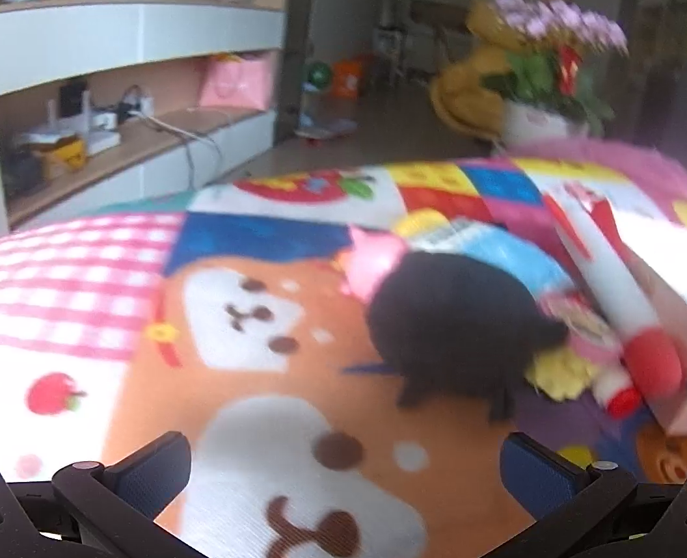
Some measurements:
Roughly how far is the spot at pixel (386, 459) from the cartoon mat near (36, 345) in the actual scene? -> approximately 195mm
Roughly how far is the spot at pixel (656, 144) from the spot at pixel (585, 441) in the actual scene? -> approximately 2334mm
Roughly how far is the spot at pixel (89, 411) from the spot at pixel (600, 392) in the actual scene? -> approximately 259mm
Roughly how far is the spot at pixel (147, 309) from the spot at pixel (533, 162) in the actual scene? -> approximately 565mm
